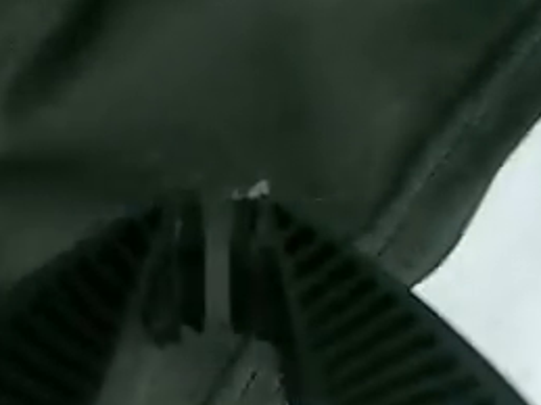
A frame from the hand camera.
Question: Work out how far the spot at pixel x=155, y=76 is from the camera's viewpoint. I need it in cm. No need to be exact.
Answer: approximately 23 centimetres

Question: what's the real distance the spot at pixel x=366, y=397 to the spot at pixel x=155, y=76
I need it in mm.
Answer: approximately 149 millimetres

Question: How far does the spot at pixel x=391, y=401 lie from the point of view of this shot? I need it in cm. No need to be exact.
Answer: approximately 10 centimetres

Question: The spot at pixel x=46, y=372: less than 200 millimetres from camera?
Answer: yes

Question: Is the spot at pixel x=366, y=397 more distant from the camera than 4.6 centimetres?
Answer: yes

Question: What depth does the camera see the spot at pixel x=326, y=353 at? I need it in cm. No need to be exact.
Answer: approximately 10 centimetres

